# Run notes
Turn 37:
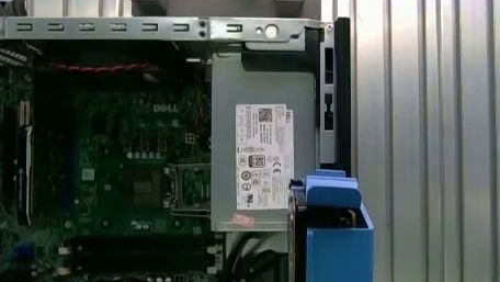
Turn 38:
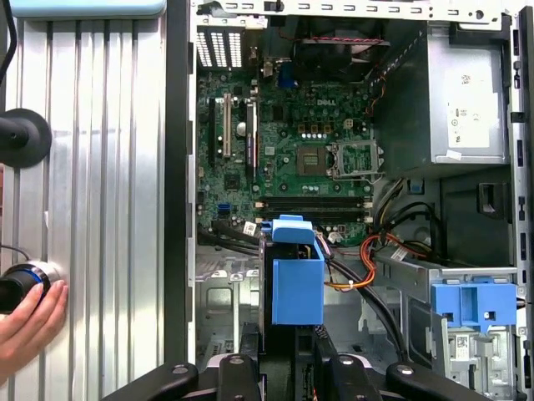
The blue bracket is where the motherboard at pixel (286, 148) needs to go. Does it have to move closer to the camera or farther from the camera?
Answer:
Closer.
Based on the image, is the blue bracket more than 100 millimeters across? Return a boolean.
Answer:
False
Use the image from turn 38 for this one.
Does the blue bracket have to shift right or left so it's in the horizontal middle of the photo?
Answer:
Left.
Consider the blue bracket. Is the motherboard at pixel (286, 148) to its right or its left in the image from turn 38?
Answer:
Left.
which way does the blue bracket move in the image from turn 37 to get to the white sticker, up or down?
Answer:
Up.
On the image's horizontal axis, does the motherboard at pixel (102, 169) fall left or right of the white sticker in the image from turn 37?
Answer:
Left.
